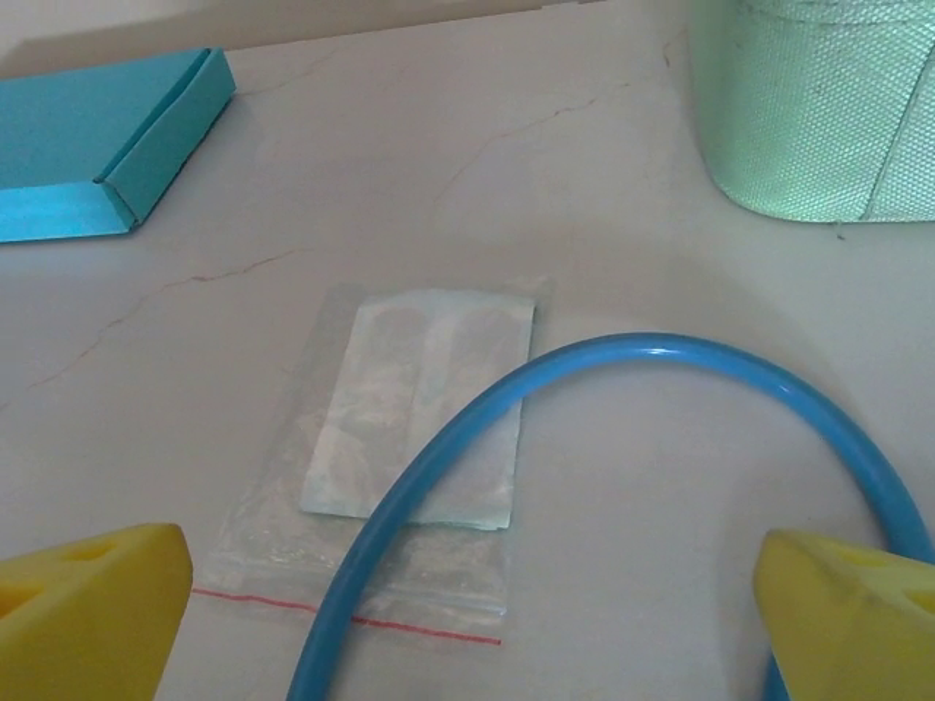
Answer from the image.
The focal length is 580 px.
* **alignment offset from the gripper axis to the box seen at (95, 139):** Left 19.7 cm; up 3.7 cm
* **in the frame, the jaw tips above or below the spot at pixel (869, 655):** Above
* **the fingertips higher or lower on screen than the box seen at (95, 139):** Lower
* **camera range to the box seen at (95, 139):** 29.7 cm
